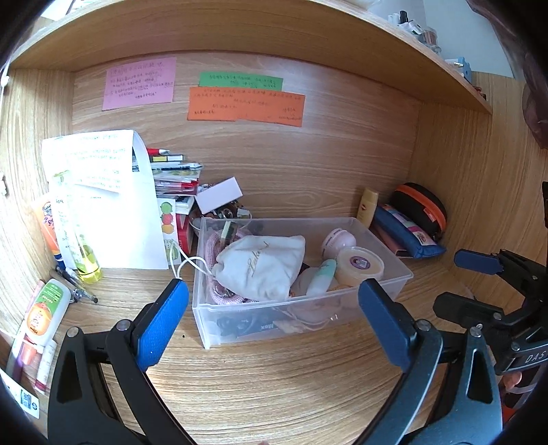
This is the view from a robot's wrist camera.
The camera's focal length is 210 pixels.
What's the camera depth reading for pixel (279, 376)? Use m. Number only. Answer: 0.175
Could you estimate how far the pink ball at (338, 239) is from the camera? Use m. Number only. Answer: 0.316
Can you tell how far the white pouch at (260, 265) is from the camera? Use m. Number only. Answer: 0.199
Is pixel (237, 187) in excess of 0.16 metres from the lens? Answer: Yep.
How far is the yellow tub at (357, 265) from me, looking through this camera? Use m. Number only. Answer: 0.251
what is distance of pixel (264, 270) to the camera
Use m. Number only. Answer: 0.195
